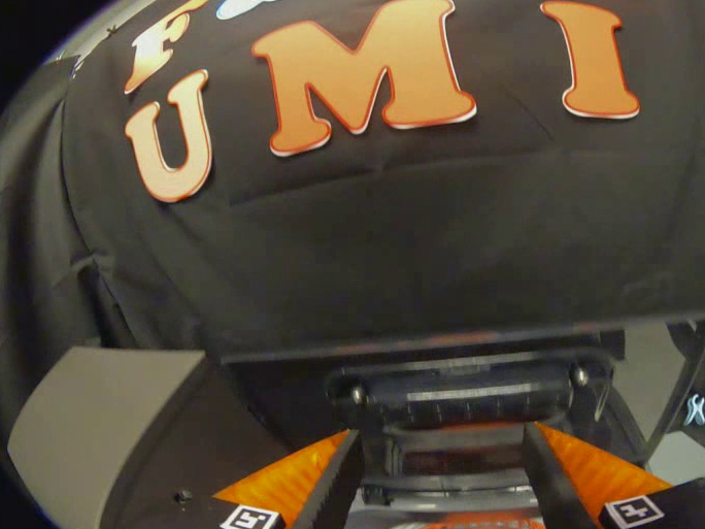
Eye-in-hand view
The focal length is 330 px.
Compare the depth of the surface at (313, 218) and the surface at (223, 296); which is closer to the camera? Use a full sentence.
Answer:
Checking the surface at (313, 218) against the surface at (223, 296), the one with less depth is the surface at (313, 218).
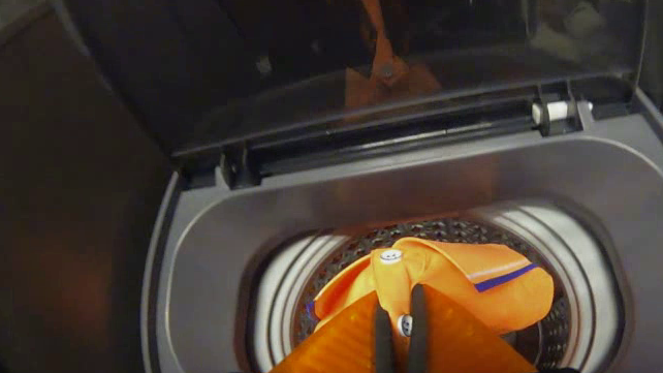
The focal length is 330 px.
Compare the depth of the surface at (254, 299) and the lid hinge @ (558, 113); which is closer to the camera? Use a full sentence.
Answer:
Checking the surface at (254, 299) against the lid hinge @ (558, 113), the one with less depth is the lid hinge @ (558, 113).
